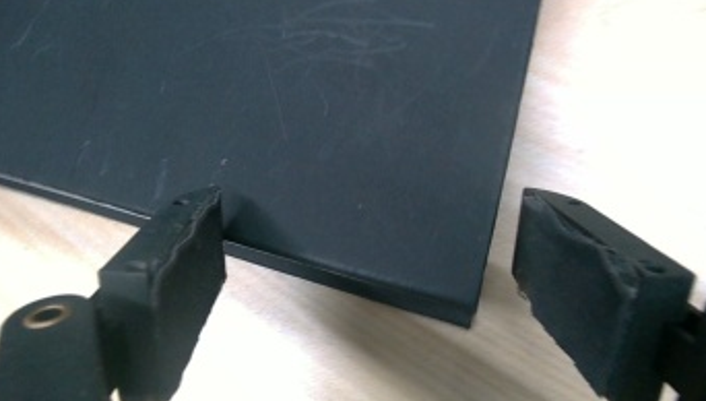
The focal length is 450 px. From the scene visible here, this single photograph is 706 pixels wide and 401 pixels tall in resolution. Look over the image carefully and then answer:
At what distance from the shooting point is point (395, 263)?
0.312ft

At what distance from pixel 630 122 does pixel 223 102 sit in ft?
0.374

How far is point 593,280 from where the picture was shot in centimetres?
7.1

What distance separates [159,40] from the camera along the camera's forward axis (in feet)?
0.473

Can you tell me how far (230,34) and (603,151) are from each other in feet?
0.375

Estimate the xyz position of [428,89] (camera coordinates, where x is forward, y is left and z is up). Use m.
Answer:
(0.110, -0.018, 0.027)

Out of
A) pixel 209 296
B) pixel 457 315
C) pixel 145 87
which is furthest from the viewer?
pixel 145 87

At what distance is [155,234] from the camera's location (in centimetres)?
7.5

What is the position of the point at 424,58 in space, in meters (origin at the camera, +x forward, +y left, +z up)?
(0.114, -0.018, 0.036)

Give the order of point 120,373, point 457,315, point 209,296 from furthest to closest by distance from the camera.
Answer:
1. point 457,315
2. point 209,296
3. point 120,373

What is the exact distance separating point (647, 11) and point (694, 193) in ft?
0.187

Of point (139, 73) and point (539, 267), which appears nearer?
point (539, 267)

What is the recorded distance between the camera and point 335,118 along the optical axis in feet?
0.371

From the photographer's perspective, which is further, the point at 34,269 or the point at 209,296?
the point at 34,269

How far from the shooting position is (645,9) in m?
0.135

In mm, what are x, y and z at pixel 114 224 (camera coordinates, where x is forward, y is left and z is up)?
(153, 83, -8)

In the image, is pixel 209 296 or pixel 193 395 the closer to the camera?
pixel 209 296

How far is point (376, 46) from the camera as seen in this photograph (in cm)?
12.0

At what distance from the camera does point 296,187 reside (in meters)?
0.107

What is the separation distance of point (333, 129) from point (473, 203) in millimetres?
39

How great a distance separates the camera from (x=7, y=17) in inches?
6.20

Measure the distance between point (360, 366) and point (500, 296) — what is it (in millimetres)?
42

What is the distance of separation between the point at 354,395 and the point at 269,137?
0.236 feet
